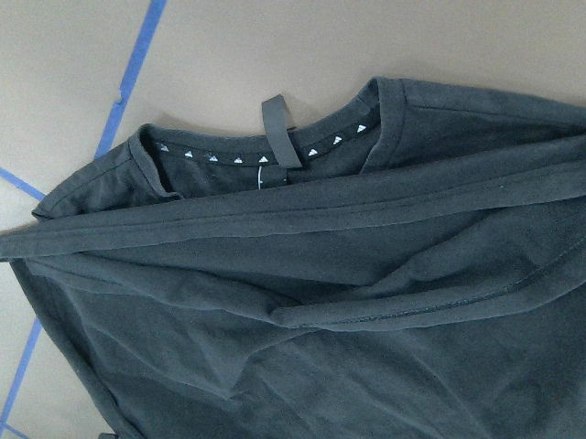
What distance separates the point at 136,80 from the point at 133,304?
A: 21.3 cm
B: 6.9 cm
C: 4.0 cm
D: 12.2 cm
A
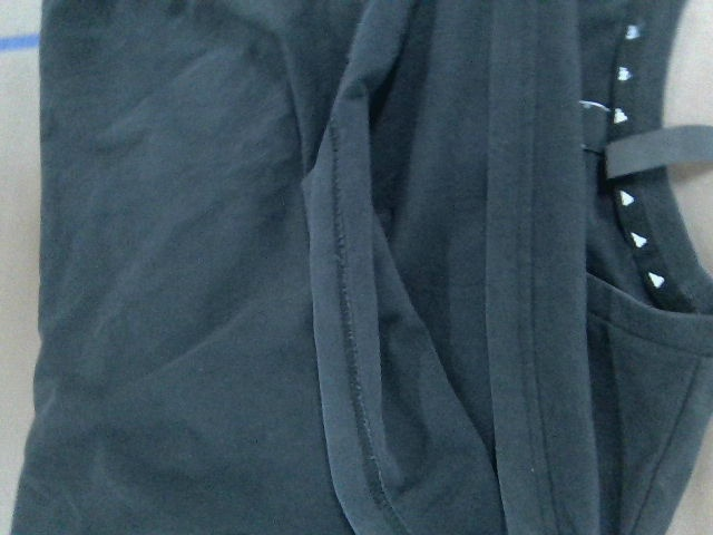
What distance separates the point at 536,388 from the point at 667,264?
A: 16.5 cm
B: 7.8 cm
B
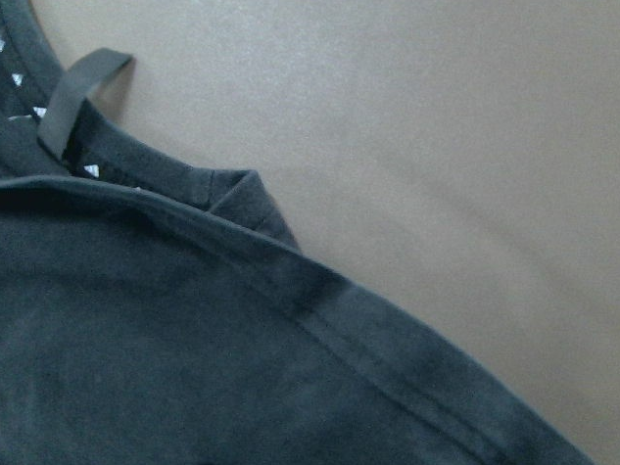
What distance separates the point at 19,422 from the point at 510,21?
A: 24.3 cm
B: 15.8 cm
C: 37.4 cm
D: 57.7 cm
A
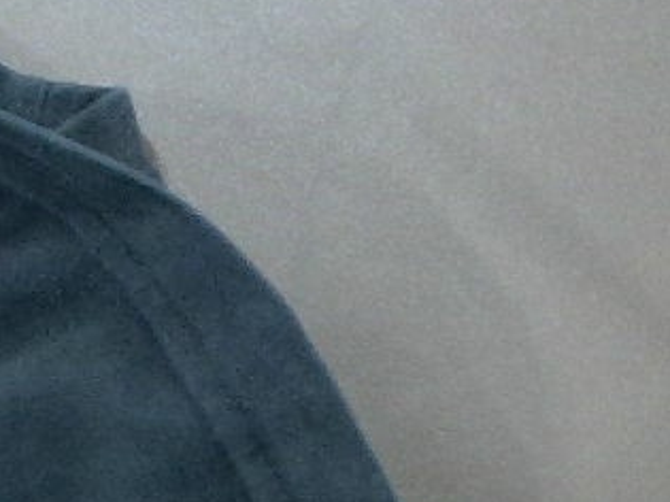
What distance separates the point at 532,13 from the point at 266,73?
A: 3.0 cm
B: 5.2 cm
B
